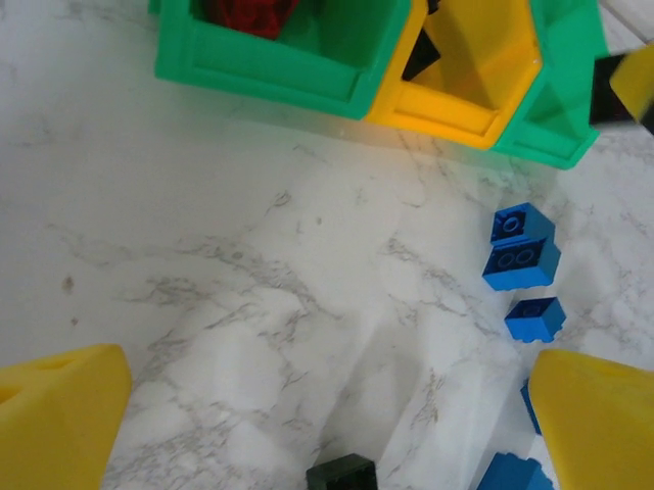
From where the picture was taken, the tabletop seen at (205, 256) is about 0.21 metres away.
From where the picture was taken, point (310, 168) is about 0.25 metres away.
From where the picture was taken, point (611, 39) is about 0.58 metres away.
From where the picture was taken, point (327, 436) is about 0.22 metres away.
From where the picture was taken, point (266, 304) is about 0.22 metres away.
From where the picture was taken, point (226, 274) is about 0.21 metres away.
